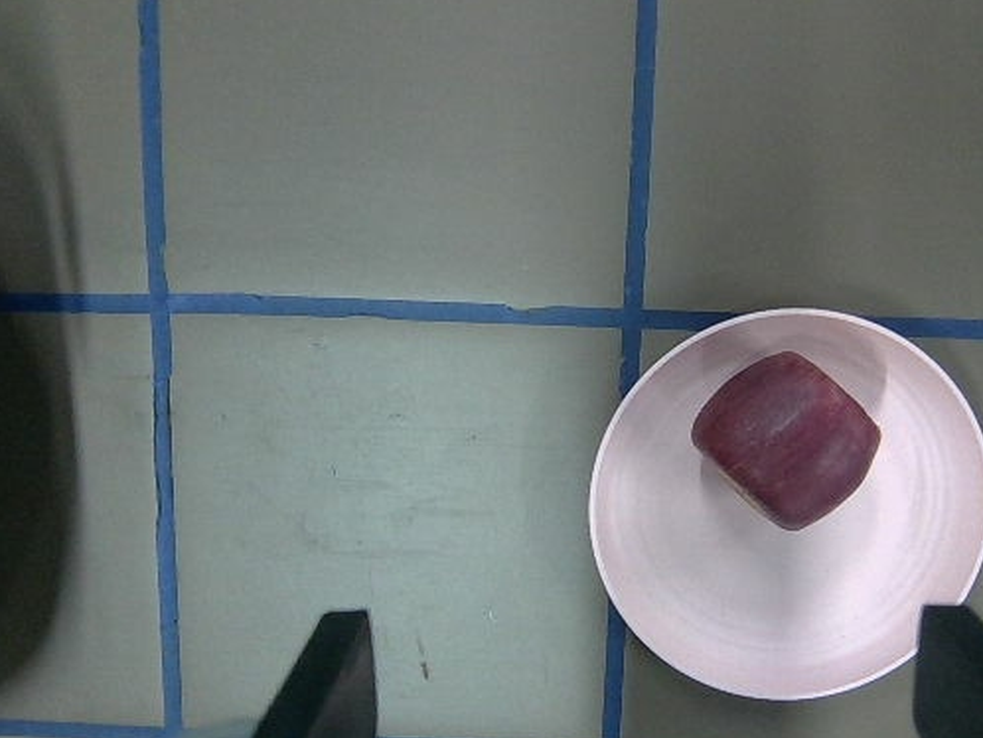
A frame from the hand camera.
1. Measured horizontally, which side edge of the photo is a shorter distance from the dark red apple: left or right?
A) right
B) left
A
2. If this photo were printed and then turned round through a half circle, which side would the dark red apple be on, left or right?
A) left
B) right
A
